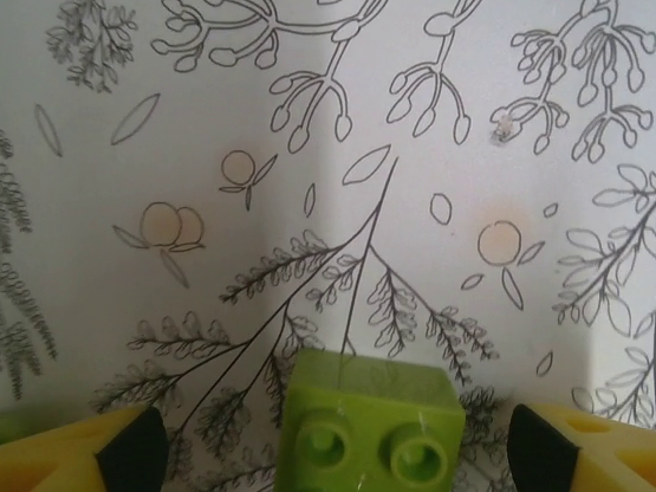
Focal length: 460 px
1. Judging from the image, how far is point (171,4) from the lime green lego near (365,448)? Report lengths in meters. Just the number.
0.091
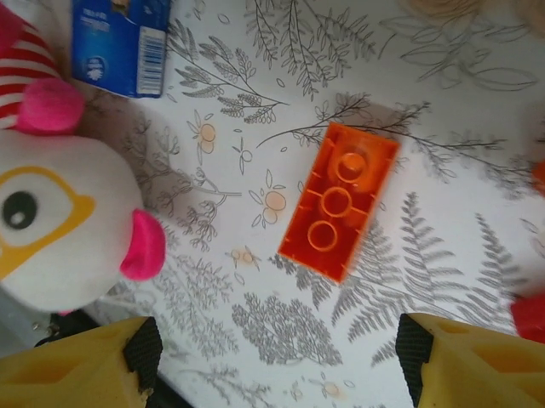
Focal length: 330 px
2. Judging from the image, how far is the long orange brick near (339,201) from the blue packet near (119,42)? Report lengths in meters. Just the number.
0.144
